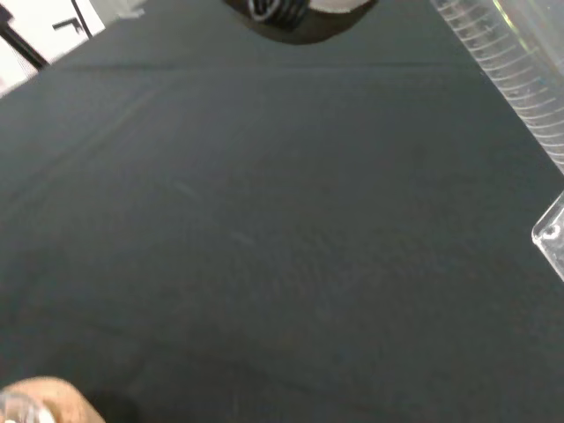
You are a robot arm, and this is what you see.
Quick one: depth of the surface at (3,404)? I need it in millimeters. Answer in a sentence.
In camera coordinates, the surface at (3,404) has a depth of 259 millimeters.

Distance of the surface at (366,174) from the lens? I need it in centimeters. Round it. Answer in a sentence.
From the lens, the surface at (366,174) is about 41 centimeters away.

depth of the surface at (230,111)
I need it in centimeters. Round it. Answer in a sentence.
From the lens, the surface at (230,111) is about 53 centimeters away.

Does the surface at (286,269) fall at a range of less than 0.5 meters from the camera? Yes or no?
Yes.

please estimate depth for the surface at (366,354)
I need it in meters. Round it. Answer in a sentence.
The surface at (366,354) appears at a camera distance of 0.29 meters.

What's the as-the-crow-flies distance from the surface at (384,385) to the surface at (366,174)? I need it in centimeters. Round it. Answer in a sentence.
The straight-line distance between the surface at (384,385) and the surface at (366,174) is 18 centimeters.

